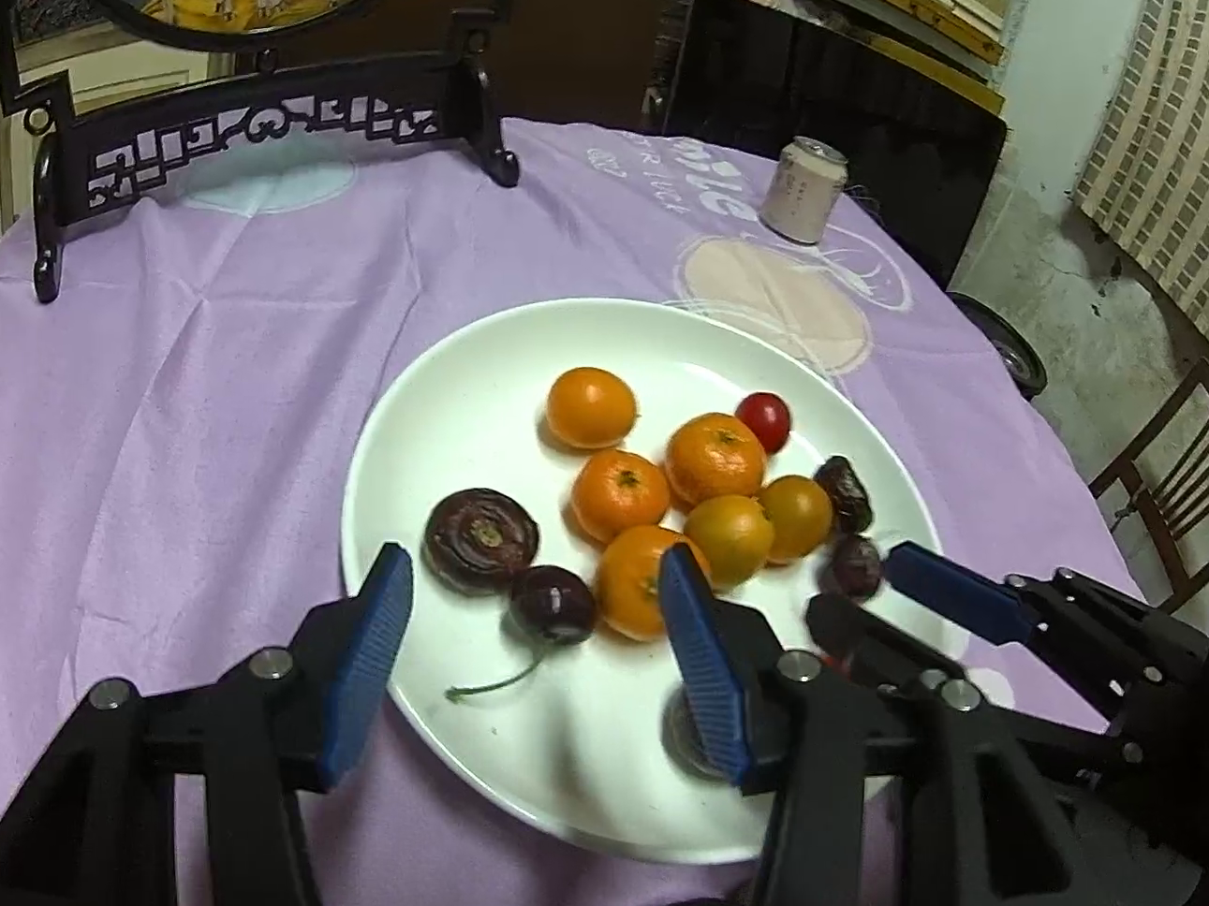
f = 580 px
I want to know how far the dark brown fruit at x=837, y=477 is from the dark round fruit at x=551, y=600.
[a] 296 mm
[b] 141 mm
[b] 141 mm
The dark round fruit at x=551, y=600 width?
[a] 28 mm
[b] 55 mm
[a] 28 mm
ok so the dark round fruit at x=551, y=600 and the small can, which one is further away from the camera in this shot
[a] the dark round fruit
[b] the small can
[b] the small can
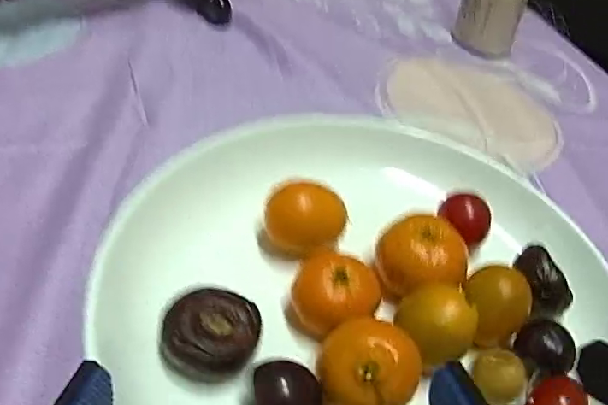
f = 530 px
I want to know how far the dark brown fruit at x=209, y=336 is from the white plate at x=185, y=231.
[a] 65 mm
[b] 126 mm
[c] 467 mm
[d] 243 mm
[a] 65 mm
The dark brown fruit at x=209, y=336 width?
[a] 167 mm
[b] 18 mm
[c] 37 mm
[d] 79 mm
[c] 37 mm
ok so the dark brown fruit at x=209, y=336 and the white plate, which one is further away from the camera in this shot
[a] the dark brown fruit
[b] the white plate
[b] the white plate
